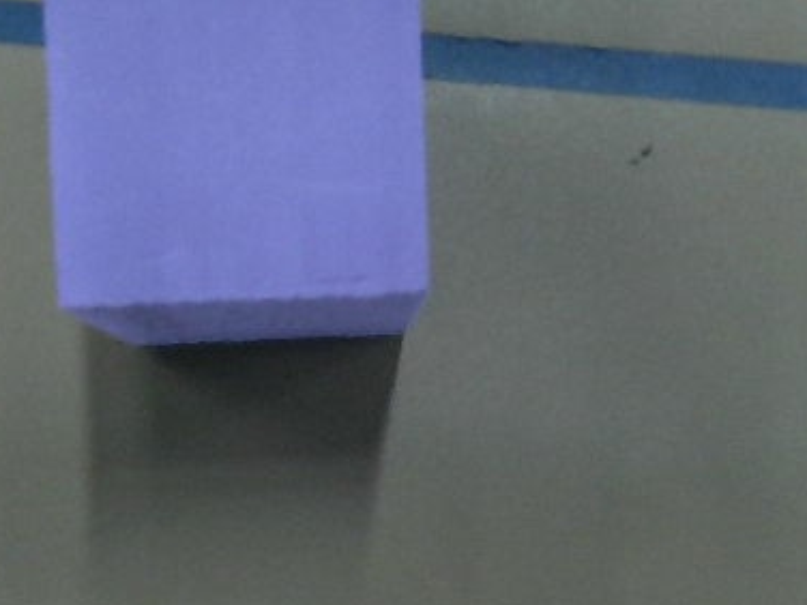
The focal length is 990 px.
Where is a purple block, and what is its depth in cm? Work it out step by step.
Pixel: (237, 101)
Opposite edges: (49, 139), (420, 126)
Span in the image = √((420 − 49)² + (139 − 126)²) = 371 px
Real span ≈ 5.9 cm
Distance from the camera = focal length × real span ÷ span in the image = 990 × 5.9 ÷ 371 = 15.7 cm
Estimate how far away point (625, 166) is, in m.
0.217
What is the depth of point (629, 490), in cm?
21.7
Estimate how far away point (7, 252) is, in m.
0.219
